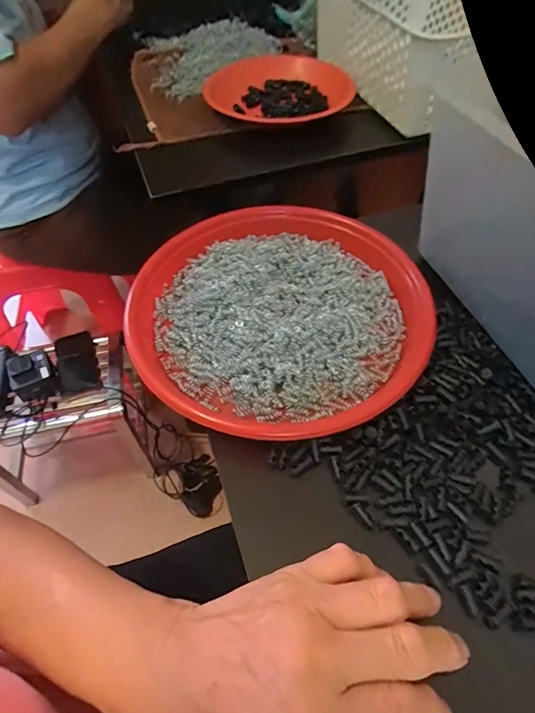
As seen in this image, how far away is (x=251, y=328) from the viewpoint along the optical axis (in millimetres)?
339

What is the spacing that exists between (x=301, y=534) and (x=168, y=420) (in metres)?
0.899

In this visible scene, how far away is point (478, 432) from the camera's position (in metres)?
0.301

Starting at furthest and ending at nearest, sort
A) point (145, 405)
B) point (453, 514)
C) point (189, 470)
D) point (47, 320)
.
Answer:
1. point (47, 320)
2. point (145, 405)
3. point (189, 470)
4. point (453, 514)

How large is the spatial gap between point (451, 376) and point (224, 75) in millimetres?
531

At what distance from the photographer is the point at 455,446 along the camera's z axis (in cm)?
29.9

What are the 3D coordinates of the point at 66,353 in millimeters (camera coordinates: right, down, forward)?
(-465, -6, 1022)

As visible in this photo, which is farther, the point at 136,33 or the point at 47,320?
the point at 47,320

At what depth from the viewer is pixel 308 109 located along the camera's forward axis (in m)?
0.582

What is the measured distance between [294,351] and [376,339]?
2.79 inches

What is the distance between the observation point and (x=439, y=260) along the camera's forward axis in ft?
1.266

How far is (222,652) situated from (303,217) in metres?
0.353

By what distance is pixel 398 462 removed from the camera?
0.291m

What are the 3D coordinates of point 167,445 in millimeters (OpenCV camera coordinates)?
(-242, 216, 1067)

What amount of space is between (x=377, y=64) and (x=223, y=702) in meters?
0.653

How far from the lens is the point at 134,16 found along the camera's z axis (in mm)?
739

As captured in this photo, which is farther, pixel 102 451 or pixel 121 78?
pixel 102 451

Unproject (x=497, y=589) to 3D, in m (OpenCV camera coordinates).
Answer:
(0.129, 0.130, 0.247)

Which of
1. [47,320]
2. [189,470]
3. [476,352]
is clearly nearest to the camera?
[476,352]

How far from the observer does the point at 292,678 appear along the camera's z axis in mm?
178

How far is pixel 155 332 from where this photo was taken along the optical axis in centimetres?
36.4

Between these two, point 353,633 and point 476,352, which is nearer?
point 353,633

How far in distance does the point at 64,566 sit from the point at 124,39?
0.820m
